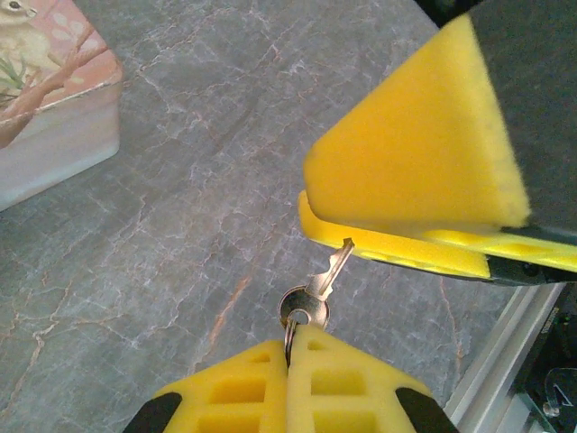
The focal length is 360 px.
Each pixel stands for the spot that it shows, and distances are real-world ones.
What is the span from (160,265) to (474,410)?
29.6 centimetres

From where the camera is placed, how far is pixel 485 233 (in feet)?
0.170

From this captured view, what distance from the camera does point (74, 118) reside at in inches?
7.57

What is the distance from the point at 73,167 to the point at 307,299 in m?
0.205

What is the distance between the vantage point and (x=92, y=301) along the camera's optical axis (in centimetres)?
22.5

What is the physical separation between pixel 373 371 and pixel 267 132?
0.278m

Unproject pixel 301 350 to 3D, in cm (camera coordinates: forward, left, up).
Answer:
(7.6, -0.4, -2.9)

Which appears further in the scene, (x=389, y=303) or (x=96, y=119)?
(x=389, y=303)

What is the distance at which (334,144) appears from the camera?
6.9 cm

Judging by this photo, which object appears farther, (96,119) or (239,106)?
(239,106)

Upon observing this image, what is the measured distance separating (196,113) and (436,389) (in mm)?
314

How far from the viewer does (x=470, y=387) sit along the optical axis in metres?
0.318

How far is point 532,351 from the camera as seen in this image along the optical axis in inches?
14.14

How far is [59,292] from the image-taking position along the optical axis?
8.66 inches

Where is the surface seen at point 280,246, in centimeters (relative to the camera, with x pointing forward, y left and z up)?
(29.0, 0.3, -2.4)

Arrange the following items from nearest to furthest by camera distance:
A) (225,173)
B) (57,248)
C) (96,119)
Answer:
(96,119) < (57,248) < (225,173)

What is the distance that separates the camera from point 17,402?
0.643 ft

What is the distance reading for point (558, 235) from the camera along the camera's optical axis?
1.88 inches

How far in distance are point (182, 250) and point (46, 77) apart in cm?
13.3

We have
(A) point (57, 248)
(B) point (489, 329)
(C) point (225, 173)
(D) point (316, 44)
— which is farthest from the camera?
(D) point (316, 44)

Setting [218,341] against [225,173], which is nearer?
[218,341]

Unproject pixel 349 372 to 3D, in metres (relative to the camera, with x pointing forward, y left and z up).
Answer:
(0.069, -0.013, -0.030)

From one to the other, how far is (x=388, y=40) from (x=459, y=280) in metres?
0.303
